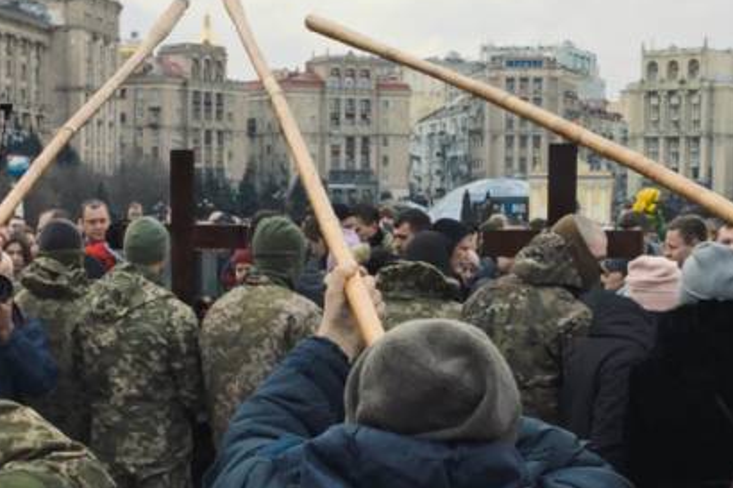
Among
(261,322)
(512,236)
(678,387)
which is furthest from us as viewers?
(512,236)

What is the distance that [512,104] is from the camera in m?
4.01

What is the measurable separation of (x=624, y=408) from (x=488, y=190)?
16918mm

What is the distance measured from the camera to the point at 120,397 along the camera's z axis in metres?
6.15

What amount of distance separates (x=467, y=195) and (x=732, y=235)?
39.5ft

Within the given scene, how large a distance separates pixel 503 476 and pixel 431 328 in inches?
10.6

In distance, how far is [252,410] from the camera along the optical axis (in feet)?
9.12

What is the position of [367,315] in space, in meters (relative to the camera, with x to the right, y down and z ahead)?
(0.00, 0.14, 2.86)

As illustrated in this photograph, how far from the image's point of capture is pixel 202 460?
264 inches

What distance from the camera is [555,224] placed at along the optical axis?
6.11 m

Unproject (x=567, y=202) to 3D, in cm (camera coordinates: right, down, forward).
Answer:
(94, -19, 679)

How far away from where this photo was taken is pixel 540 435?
2.69 m

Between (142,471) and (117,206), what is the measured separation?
194ft

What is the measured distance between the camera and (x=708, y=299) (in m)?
4.37

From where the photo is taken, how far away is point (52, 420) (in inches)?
261

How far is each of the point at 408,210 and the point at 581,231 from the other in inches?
204

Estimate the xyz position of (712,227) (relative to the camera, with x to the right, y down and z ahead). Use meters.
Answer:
(2.74, -0.13, 11.48)

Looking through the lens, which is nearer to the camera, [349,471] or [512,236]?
[349,471]

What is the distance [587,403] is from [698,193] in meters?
1.90

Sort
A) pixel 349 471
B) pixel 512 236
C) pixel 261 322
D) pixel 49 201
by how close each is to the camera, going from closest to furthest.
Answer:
pixel 349 471
pixel 261 322
pixel 512 236
pixel 49 201

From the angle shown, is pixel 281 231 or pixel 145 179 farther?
pixel 145 179

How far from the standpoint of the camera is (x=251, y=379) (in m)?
5.90

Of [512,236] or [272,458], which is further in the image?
[512,236]
